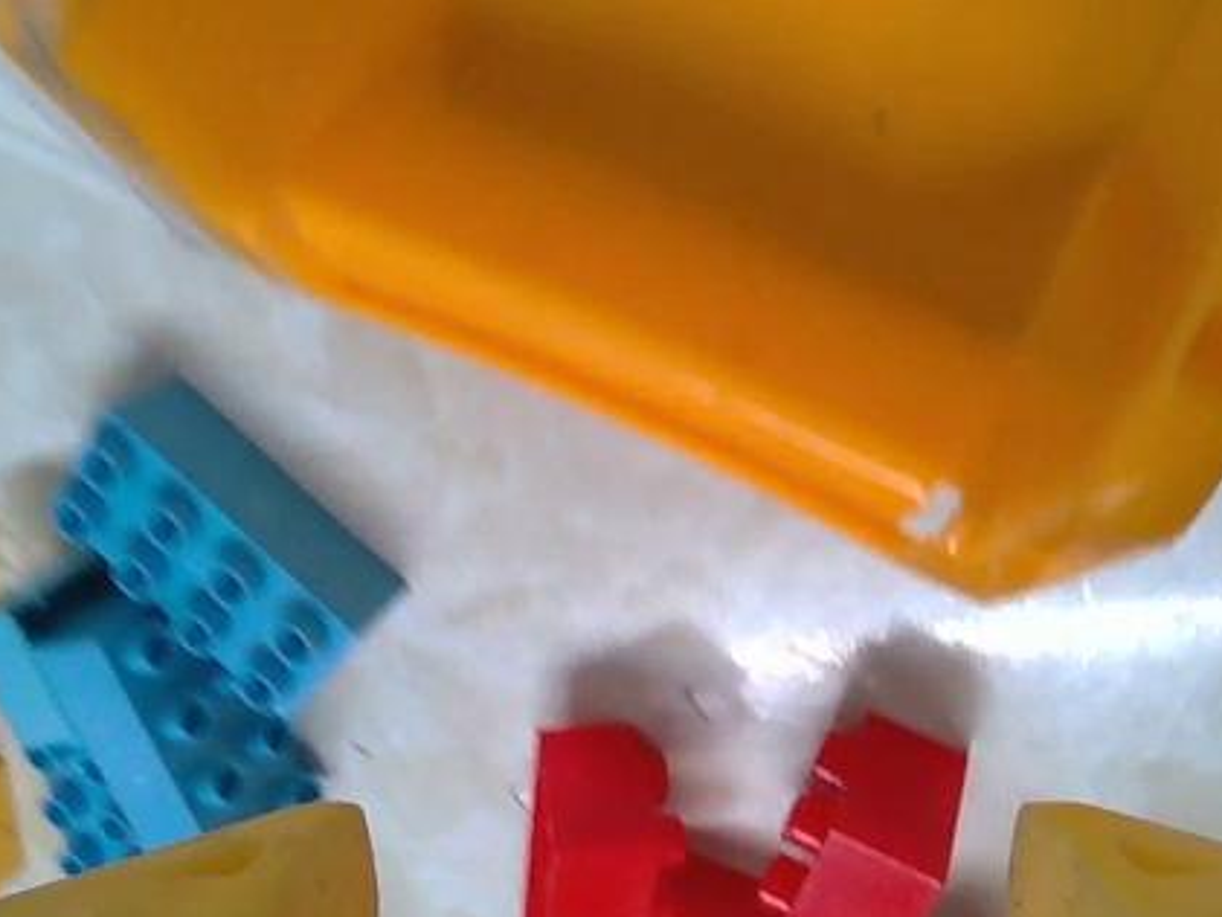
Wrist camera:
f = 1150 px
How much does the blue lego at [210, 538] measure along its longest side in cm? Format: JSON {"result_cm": 6.1}
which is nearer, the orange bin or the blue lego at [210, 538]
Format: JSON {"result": "orange bin"}
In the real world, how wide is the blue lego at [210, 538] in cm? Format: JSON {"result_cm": 3.6}
